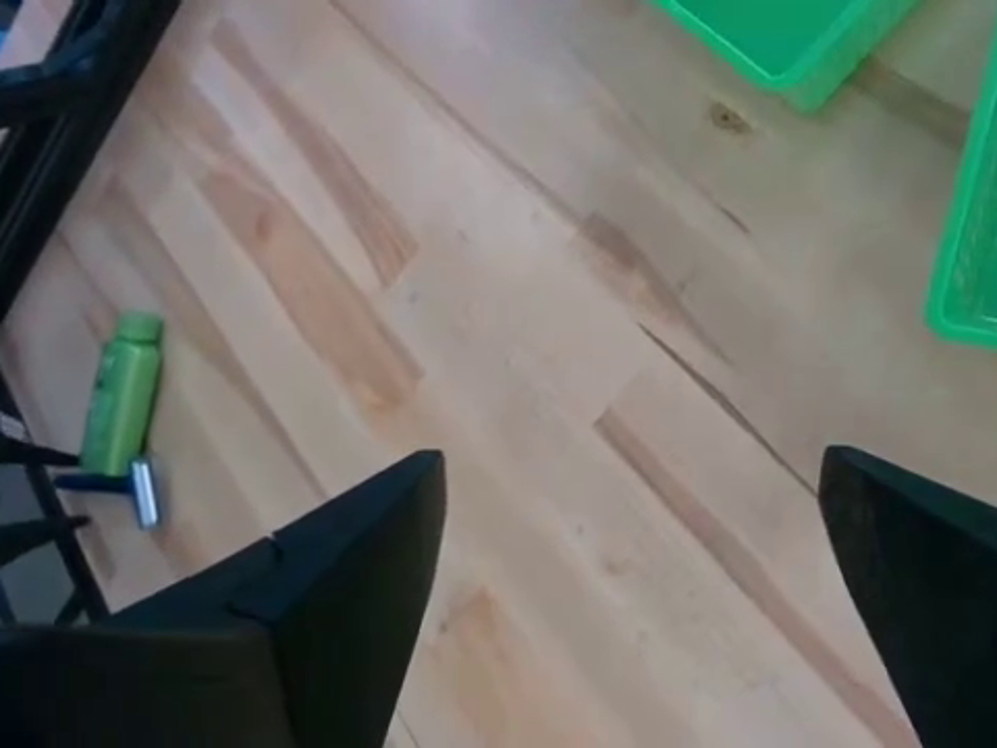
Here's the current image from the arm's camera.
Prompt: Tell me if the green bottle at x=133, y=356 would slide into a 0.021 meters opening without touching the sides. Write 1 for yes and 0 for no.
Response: 0

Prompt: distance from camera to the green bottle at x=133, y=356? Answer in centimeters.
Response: ~40.3 centimeters.

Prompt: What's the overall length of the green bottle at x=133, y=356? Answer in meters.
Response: ~0.097 meters.

